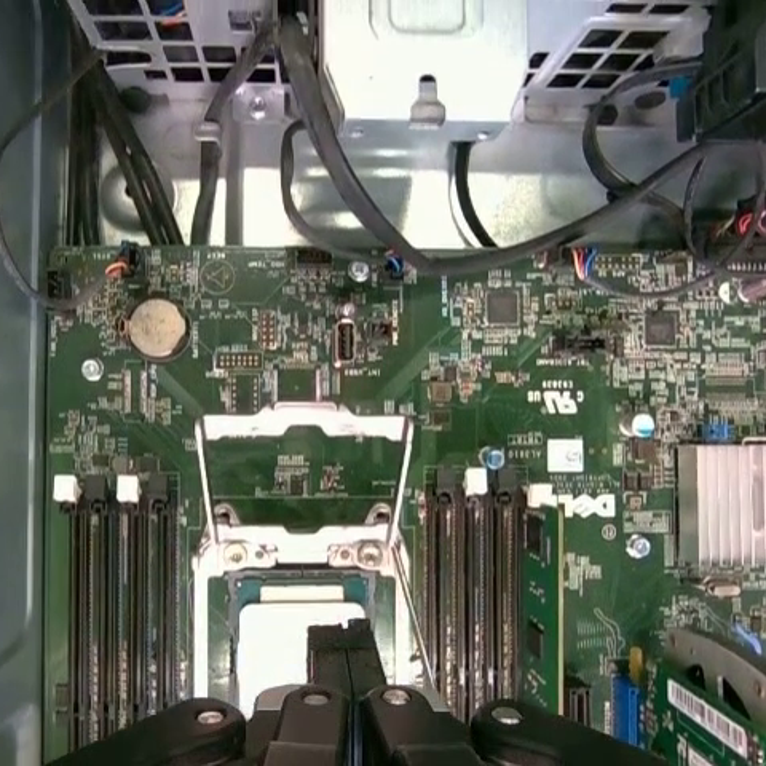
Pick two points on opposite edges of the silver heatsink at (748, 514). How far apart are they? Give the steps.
Real span ≈ 4.2 cm
Edge pixels: (748, 444), (748, 565)
Span in pixels = 565 − 444 = 121 px
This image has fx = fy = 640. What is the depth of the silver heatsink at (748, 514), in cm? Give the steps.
Depth = focal length × real span / span in pixels = 640 × 4.2 / 121 = 22.2 cm
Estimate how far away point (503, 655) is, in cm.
22.0
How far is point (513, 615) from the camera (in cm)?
22.0
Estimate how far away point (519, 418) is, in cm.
22.7
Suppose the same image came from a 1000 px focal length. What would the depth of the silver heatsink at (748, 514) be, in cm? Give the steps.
Depth = focal length × real span / span in pixels = 1000 × 4.2 / 121 = 34.7 cm
